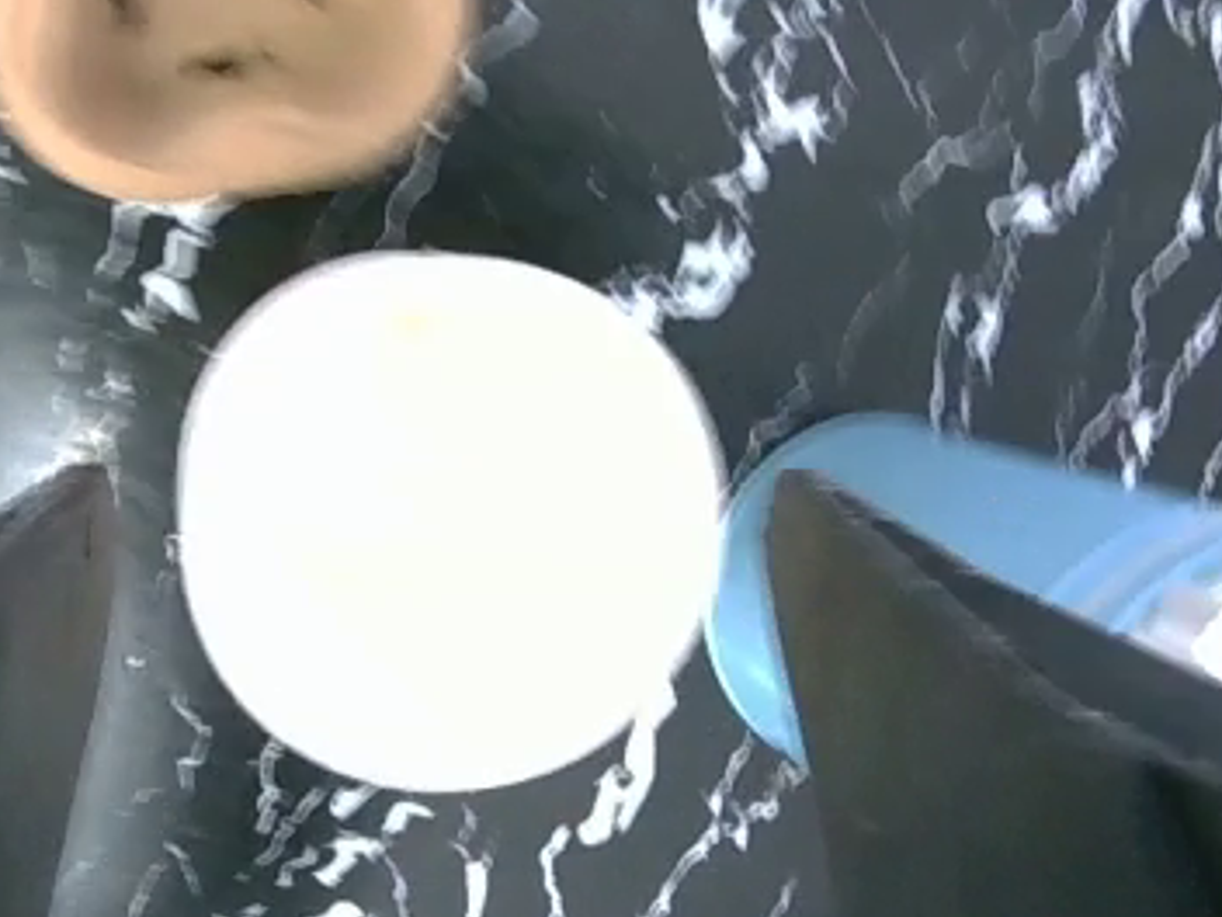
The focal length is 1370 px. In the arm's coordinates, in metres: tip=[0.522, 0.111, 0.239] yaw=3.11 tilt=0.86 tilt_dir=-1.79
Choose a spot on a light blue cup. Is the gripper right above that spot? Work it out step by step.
Light blue cup: at (1084, 543)
Going straight down, the gripper lands at: (338, 417)
Error right in the picture ~ 0.152 m
Error up in the picture ~ -0.031 m
Picture right, in the arm's axes = (cos(yaw), sin(yaw)) = (cos(3.11), sin(3.11)) = (-1.000, 0.032)
Picture up, in the arm's axes = (-sin(yaw), cos(yaw)) = (-0.032, -1.000)
Move = error right * picture right + error up * picture up = 0.152 * (-1.000, 0.032) + (-0.031) * (-0.032, -1.000) = (-0.151, 0.036) m
New position = tip + move = (0.522, 0.111) + (-0.151, 0.036) = (0.371, 0.147) m
Distance to move = sqrt((-0.151)**2 + 0.036**2) = 0.155 m
Lined up (within 0.02 m)? 0.155 >= 0.02, so no
